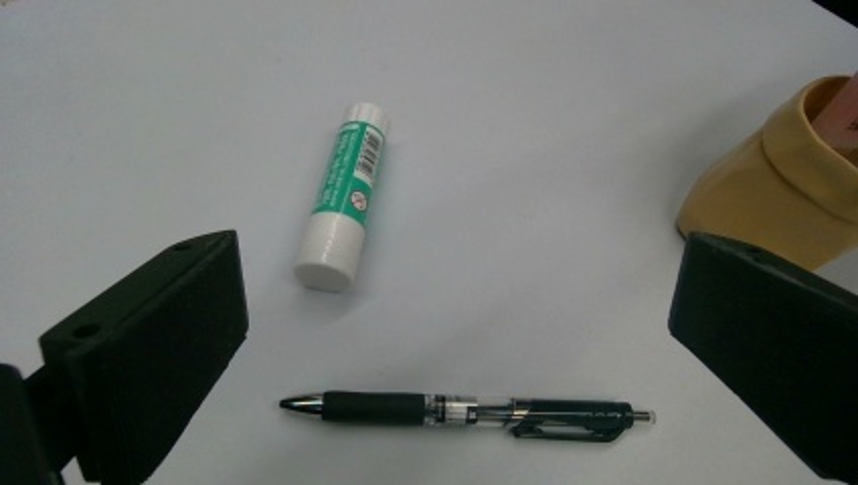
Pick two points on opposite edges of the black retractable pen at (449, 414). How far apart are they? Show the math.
Real size ≈ 13.8 cm
Opposite edges: (286, 408), (633, 422)
Size in pixels = sqrt((633 - 286)^2 + (422 - 408)^2) = 347 px
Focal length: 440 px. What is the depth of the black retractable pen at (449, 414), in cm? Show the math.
Depth = focal length * real size / size in pixels = 440 * 13.8 / 347 = 17.5 cm
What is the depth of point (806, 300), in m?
0.068
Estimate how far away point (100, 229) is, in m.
0.193
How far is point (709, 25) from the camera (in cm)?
36.2
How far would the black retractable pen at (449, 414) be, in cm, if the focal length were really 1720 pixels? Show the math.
Depth = focal length * real size / size in pixels = 1720 * 13.8 / 347 = 68.4 cm
